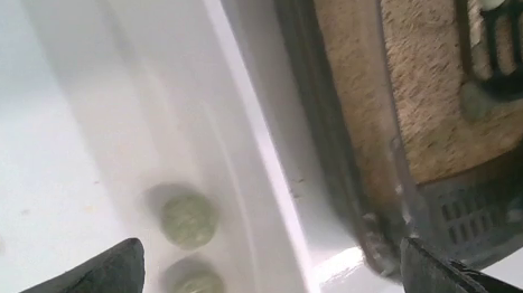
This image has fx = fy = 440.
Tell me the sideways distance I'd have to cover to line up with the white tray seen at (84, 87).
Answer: 4.1 in to the left
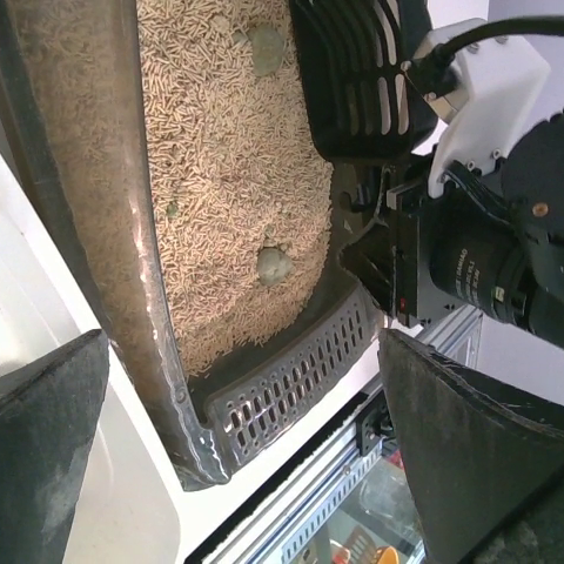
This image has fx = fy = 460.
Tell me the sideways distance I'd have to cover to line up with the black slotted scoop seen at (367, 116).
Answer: 3.1 in to the right
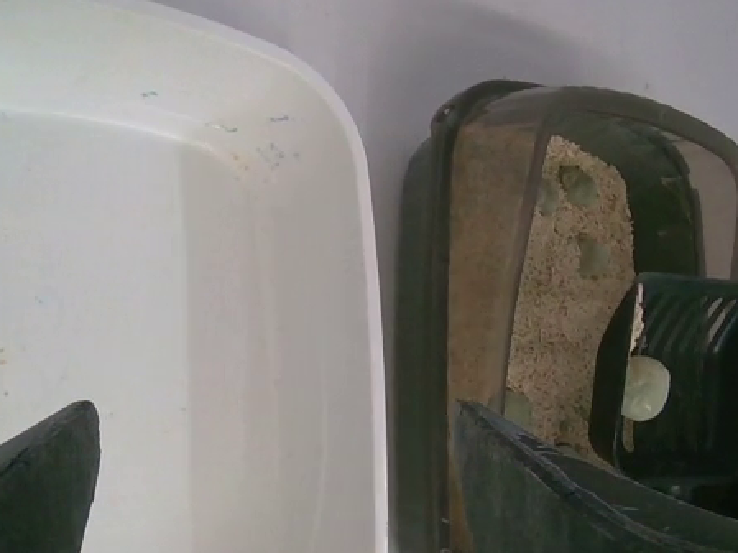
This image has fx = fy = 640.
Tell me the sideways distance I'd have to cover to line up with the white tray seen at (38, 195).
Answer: 4.7 in to the left
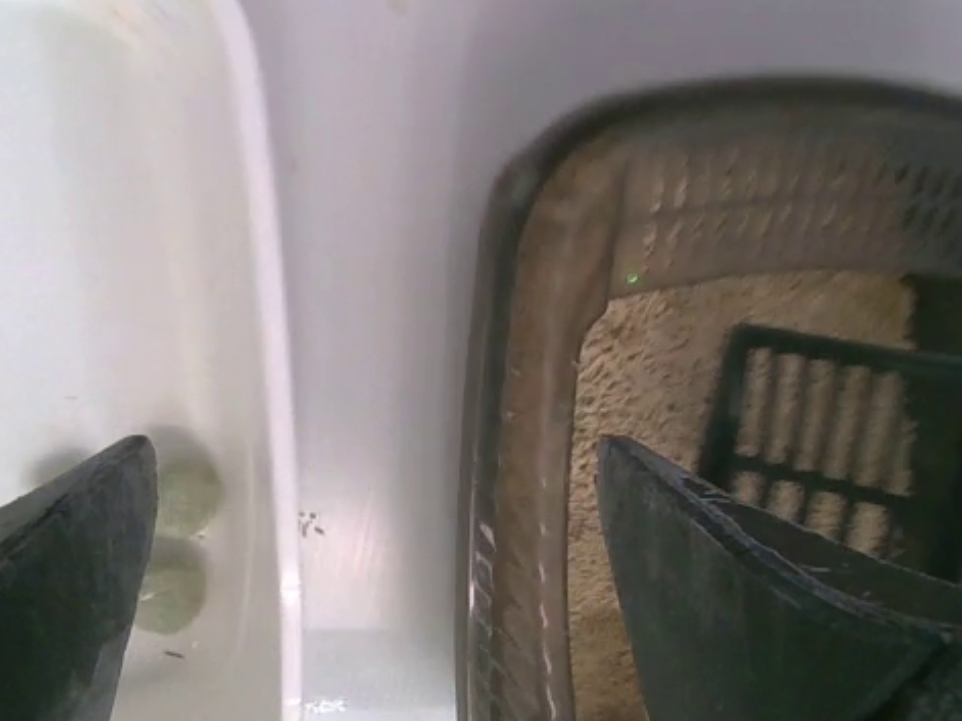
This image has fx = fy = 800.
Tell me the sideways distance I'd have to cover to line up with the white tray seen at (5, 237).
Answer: 5.4 in to the left
